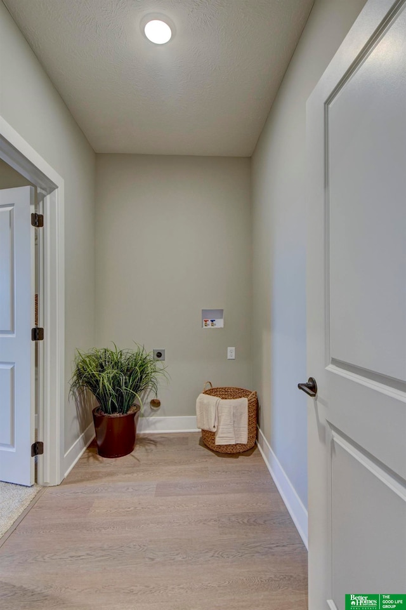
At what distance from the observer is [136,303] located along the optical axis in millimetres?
2701

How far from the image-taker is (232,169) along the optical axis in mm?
2729

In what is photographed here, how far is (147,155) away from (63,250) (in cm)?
131

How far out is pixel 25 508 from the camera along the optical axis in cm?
167

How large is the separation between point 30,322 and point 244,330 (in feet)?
5.71

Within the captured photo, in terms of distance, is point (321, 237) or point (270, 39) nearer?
point (321, 237)

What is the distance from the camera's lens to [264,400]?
2.27 meters

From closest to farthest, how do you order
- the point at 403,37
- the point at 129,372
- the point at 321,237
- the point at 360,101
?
the point at 403,37 → the point at 360,101 → the point at 321,237 → the point at 129,372

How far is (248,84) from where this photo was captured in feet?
5.97

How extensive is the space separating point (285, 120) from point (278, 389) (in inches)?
65.3

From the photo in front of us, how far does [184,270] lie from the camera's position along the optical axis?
2.72m

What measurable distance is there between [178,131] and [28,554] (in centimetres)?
277

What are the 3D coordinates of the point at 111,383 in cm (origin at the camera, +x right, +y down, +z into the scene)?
(-69, 59, 220)

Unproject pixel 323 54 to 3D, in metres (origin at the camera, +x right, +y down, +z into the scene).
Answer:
(0.52, -1.07, 1.24)

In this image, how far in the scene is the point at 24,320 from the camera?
184cm

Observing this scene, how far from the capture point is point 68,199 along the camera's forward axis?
208cm

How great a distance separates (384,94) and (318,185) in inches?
13.5

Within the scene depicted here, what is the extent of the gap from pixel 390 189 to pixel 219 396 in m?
2.21

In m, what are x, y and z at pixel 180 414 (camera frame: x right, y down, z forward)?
(-0.21, 1.01, 2.71)

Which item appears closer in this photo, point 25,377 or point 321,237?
point 321,237

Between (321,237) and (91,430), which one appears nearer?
(321,237)

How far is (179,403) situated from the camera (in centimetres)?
271

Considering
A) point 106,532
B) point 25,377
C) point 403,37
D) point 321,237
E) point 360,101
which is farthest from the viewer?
point 25,377
